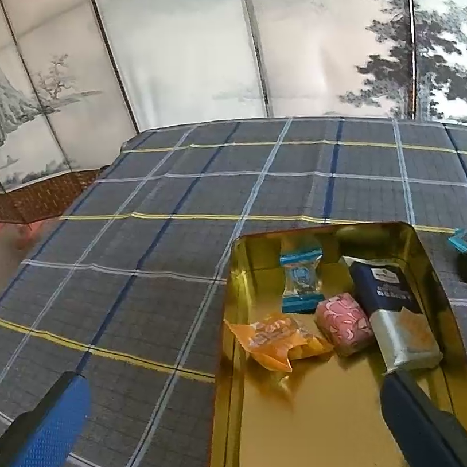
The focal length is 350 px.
1. If you pull the navy soda cracker pack toward the centre of the photo, on which side of it are you, left or right?
left
2. If this photo were flipped top-to-bottom, would the navy soda cracker pack appear to the left or right of the blue candy at (300, 280)?
right
